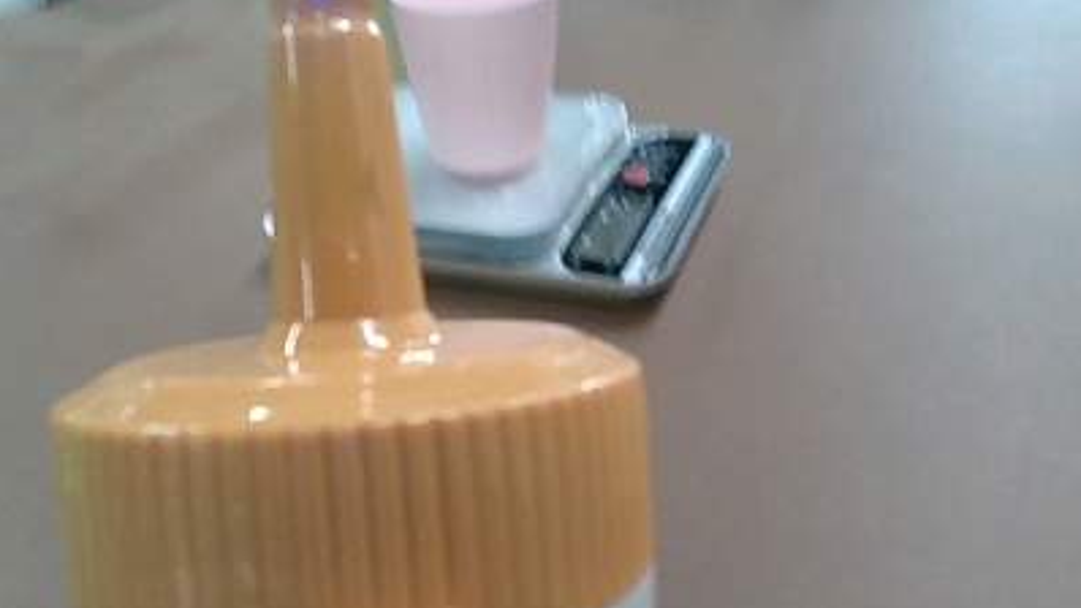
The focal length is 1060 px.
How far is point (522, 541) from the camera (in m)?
0.074
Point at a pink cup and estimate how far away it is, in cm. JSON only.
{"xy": [476, 9], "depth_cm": 42.8}
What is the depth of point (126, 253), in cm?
54.9
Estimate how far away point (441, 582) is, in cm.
7.2
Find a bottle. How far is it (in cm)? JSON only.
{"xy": [362, 525], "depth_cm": 7.0}
